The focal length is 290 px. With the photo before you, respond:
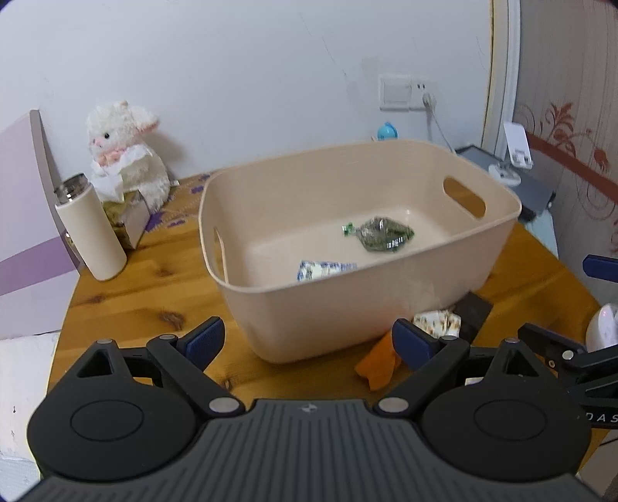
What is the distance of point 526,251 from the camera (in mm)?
347

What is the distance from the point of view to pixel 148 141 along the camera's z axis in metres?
0.510

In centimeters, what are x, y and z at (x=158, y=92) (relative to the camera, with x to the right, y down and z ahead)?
(-30.7, -32.2, 45.6)

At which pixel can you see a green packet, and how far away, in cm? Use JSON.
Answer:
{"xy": [384, 234], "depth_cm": 35.4}

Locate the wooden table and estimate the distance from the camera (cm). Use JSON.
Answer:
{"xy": [147, 294], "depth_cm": 33.0}

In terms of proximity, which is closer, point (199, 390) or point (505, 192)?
point (199, 390)

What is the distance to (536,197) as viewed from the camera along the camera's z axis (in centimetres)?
53.7

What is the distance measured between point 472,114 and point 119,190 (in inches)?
36.00

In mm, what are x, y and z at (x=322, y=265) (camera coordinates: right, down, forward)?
(13, 15, 315)

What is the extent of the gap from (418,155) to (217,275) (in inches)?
12.33

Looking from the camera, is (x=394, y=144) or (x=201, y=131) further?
(x=201, y=131)

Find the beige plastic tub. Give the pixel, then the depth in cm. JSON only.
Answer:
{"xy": [498, 247], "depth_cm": 23.6}

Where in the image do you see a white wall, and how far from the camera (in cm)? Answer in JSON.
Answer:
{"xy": [251, 77], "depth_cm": 50.3}

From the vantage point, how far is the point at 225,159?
23.60 inches

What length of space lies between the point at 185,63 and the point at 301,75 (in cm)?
24.4

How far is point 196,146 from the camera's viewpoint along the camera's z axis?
1.833ft

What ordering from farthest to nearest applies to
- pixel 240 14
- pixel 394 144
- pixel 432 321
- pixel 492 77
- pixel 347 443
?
pixel 492 77
pixel 240 14
pixel 394 144
pixel 432 321
pixel 347 443

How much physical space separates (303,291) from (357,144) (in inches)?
9.63

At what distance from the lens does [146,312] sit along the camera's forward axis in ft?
1.004

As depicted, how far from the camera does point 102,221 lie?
1.050 feet

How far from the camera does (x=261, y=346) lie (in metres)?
0.221
